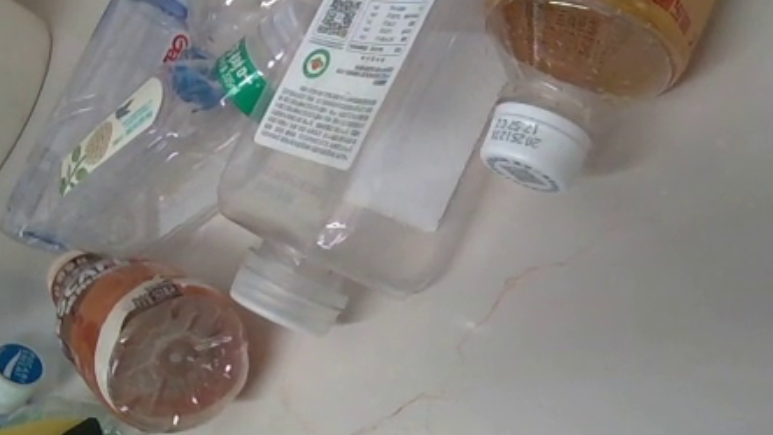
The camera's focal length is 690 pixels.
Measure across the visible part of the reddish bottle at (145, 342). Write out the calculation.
Actual span ≈ 7.7 cm
Opposite edges: (60, 342), (246, 342)
Span in the image = 246 − 60 = 186 px
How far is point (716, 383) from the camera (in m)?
0.18
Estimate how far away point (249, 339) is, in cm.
29.9
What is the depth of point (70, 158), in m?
0.34
